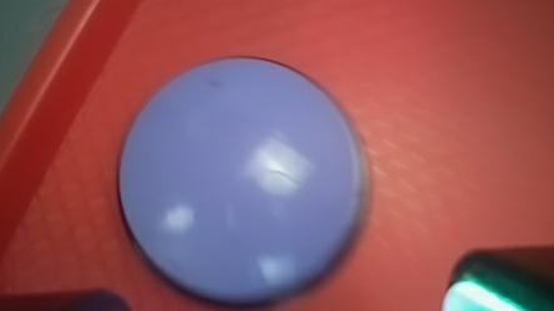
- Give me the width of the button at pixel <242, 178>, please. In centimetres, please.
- Maybe 7.1 centimetres.
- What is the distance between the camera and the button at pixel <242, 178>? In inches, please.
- About 4.6 inches.
